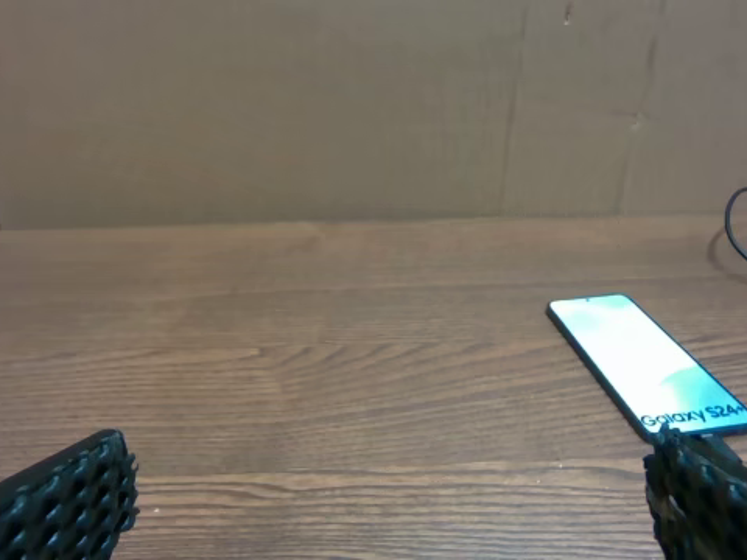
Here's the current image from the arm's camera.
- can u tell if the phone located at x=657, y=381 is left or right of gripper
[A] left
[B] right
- [B]
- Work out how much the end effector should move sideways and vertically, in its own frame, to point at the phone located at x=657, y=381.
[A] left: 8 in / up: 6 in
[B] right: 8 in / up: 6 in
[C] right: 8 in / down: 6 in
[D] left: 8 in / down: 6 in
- [C]
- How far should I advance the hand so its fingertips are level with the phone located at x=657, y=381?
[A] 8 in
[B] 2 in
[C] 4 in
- [A]
